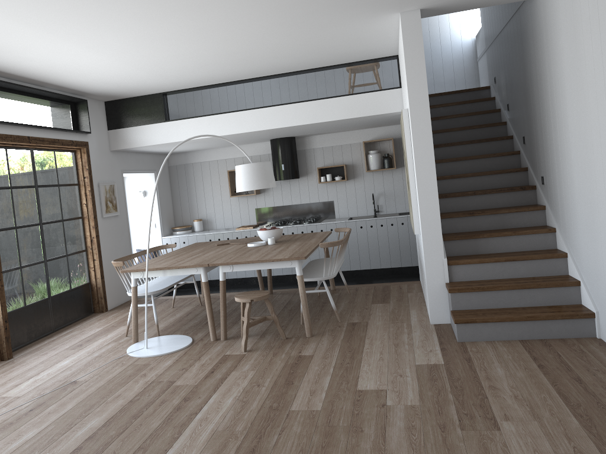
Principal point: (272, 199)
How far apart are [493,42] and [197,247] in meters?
4.58

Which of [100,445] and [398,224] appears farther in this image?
[398,224]

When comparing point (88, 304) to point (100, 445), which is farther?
point (88, 304)

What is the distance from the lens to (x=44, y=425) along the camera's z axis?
3488 mm

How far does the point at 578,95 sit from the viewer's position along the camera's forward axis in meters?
3.93

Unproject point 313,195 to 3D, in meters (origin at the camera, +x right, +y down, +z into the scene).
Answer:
(0.67, -0.05, 8.68)

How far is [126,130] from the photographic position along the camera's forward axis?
7302 mm

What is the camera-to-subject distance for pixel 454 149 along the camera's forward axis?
624cm

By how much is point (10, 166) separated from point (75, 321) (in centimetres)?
207

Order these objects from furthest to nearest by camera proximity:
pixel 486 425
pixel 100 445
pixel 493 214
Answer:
pixel 493 214 → pixel 100 445 → pixel 486 425

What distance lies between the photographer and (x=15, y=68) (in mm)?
5142

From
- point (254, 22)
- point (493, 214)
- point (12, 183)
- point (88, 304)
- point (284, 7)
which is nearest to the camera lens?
point (284, 7)

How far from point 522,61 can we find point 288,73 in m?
2.74

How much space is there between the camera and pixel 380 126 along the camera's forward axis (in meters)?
8.34

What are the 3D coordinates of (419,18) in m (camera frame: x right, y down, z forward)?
(1.30, -1.62, 4.67)

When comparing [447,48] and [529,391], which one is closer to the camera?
[529,391]

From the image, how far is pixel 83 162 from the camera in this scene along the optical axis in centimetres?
680

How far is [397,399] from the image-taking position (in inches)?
130

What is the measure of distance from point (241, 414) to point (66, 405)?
4.53 ft

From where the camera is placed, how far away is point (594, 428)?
270 centimetres

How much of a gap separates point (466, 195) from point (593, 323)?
1.81 m

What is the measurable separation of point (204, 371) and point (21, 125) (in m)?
3.36

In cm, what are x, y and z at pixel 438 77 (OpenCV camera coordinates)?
(257, -189, 813)
